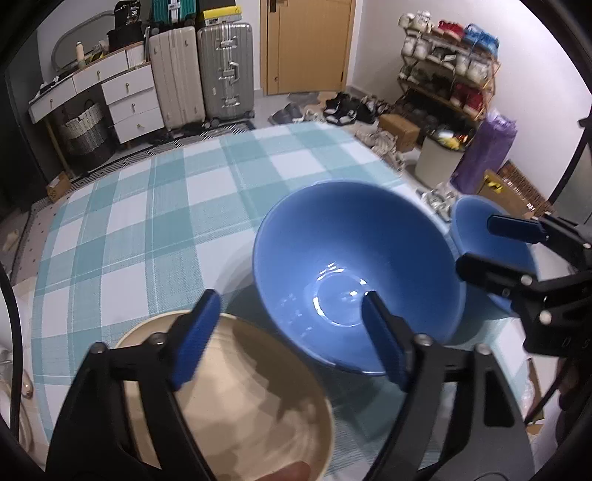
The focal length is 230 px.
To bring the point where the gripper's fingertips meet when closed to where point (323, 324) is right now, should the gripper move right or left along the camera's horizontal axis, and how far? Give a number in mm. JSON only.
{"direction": "right", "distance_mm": 29}

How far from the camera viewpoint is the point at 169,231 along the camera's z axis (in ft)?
0.912

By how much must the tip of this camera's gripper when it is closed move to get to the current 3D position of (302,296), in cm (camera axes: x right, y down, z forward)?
(1.1, 2.3, 6.3)

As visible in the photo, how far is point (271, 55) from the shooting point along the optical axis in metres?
1.543

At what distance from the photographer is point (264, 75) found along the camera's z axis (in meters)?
1.682

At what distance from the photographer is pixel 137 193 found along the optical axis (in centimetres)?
32.4

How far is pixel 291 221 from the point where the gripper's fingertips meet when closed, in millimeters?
74

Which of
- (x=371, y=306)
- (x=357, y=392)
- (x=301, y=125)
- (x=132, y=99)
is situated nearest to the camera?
(x=371, y=306)

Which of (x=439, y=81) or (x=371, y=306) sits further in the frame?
(x=439, y=81)

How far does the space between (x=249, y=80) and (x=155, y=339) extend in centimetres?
158.2

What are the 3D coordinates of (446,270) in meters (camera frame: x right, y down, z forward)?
(0.136, 0.034, 0.163)

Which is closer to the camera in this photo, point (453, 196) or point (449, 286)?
point (449, 286)

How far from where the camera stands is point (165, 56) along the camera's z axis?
0.879 m

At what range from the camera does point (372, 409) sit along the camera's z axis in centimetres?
15.4

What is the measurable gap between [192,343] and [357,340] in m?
0.149

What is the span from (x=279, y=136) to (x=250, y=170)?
0.422 feet

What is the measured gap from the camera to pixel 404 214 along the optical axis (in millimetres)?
203

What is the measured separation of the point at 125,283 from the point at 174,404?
25.1cm

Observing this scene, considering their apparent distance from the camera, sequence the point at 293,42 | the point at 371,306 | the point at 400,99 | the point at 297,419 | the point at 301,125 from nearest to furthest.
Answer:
the point at 371,306 < the point at 297,419 < the point at 301,125 < the point at 400,99 < the point at 293,42

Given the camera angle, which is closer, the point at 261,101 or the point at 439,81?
the point at 439,81

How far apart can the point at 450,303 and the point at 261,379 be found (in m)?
0.167

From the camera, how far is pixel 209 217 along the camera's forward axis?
294 mm

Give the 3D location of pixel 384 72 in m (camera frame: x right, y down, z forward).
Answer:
(0.855, -1.457, 1.573)

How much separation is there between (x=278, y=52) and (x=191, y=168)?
74.00 inches

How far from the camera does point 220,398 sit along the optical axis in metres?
0.150

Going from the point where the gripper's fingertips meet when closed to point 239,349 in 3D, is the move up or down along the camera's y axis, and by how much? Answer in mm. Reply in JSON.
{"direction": "down", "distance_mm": 69}

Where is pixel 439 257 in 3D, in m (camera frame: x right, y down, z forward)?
(0.135, 0.024, 0.174)
